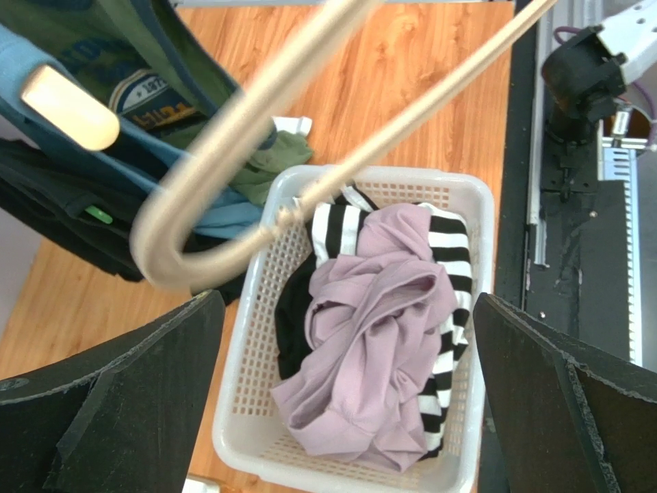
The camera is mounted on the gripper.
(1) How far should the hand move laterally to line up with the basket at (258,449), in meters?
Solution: left 0.10 meters
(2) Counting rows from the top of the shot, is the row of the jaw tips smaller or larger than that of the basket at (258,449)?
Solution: smaller
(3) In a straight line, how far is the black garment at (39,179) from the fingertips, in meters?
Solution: 0.23 meters
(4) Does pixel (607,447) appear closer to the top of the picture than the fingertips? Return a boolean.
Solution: false
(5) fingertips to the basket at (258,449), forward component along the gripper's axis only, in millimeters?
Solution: 56 millimeters
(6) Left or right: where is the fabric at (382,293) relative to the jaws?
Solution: right
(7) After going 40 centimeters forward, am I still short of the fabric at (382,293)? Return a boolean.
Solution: false
